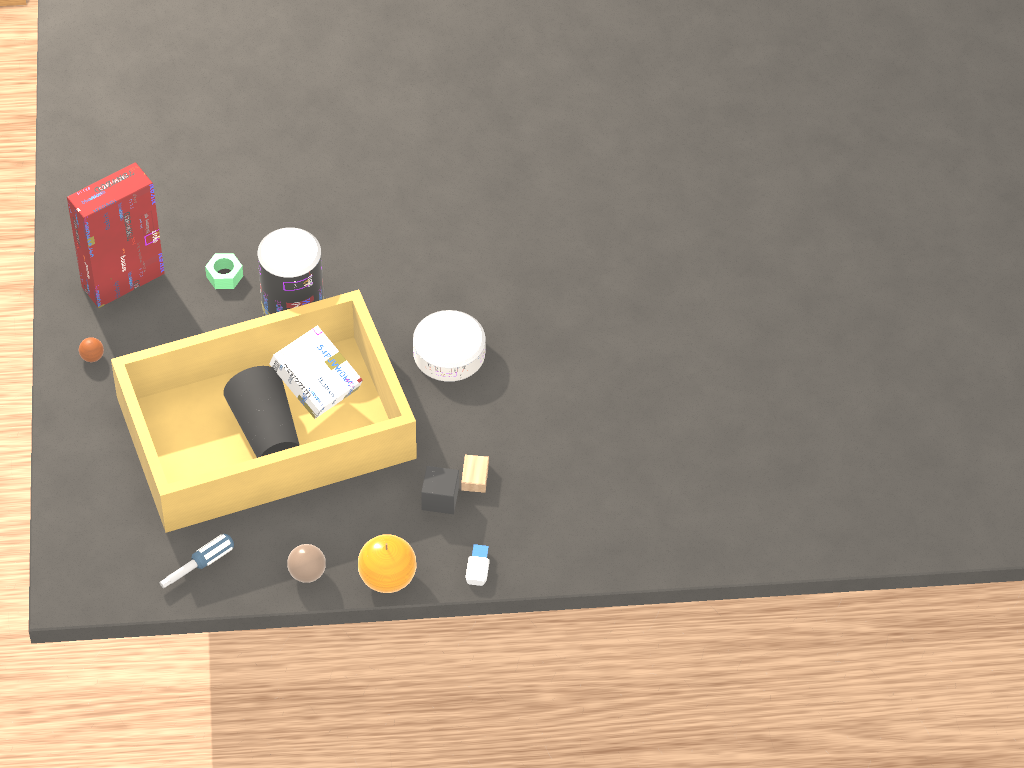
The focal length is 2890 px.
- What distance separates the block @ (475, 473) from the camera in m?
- 3.30 m from the camera.
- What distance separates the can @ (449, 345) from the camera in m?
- 3.38 m from the camera.
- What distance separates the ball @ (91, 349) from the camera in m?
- 3.38 m from the camera.
